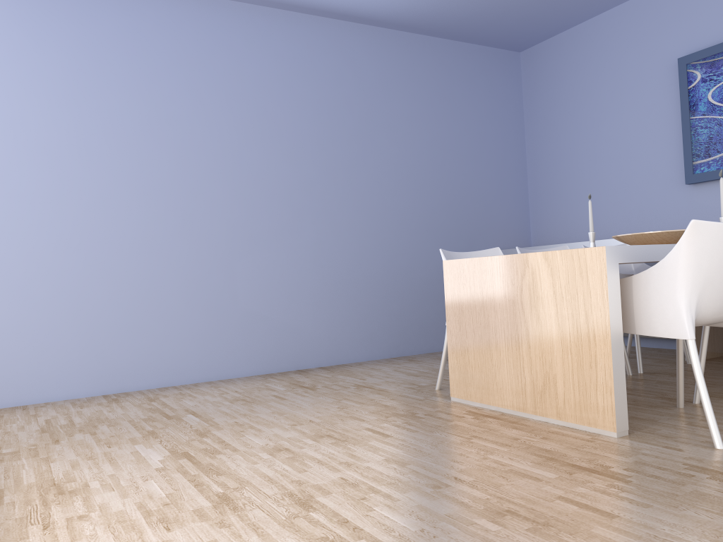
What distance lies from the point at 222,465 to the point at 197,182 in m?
2.52

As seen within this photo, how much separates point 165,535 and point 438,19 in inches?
176

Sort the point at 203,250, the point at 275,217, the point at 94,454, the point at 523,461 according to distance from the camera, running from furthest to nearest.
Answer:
the point at 275,217 → the point at 203,250 → the point at 94,454 → the point at 523,461

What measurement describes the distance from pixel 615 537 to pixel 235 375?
3.28 m

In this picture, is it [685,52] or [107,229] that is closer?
[107,229]

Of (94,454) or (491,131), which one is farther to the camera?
(491,131)

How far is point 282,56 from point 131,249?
71.6 inches

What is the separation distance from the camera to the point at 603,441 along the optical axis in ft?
7.55

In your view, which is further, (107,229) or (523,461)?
(107,229)

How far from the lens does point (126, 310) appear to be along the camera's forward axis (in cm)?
406

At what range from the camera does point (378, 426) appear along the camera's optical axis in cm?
272

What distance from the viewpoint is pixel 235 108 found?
4479 millimetres

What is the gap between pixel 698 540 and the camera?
4.72 feet

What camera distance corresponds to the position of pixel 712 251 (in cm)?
224

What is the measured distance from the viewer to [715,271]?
7.40 feet

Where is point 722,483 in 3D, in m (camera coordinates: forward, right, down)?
(1.80, 1.04, 0.61)

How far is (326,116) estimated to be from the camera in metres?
4.84

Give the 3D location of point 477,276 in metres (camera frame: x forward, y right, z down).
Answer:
(2.98, 0.55, 0.03)

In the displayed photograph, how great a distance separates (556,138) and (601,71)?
2.21 ft

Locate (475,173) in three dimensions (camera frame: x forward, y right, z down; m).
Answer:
(5.56, 1.01, -0.86)

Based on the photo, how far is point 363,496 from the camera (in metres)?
1.85

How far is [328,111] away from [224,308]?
1.72 m

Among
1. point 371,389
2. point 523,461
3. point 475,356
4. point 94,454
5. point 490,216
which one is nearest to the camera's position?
point 523,461
